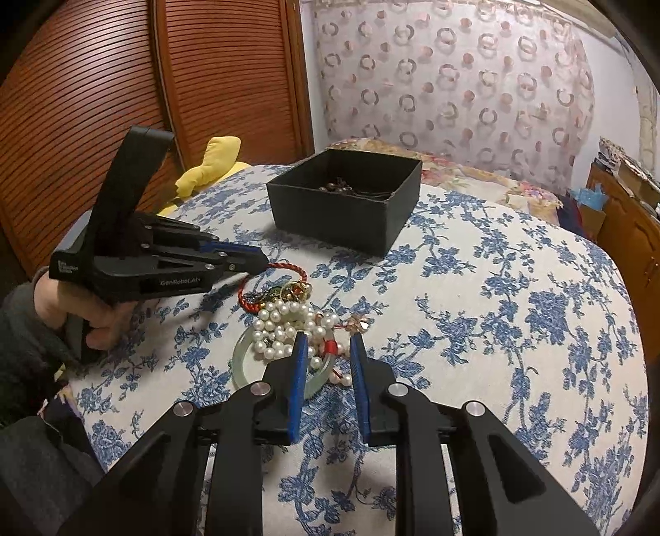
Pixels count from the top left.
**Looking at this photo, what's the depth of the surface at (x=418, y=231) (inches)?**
roughly 10 inches

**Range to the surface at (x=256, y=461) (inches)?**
roughly 2 inches

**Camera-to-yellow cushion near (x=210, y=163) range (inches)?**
roughly 23 inches

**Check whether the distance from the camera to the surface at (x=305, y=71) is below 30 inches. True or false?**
false

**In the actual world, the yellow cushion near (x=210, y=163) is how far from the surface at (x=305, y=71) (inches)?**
roughly 69 inches

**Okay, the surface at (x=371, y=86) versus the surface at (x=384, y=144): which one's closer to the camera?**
the surface at (x=384, y=144)

